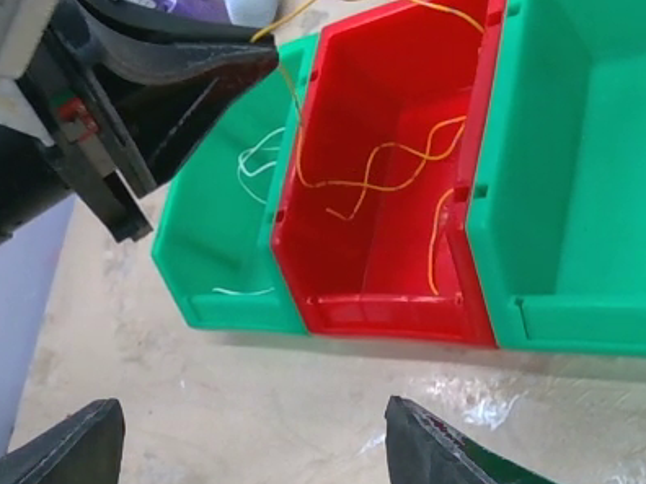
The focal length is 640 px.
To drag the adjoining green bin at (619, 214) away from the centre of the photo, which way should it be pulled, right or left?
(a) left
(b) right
b
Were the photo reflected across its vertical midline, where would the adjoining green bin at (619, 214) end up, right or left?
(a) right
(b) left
b
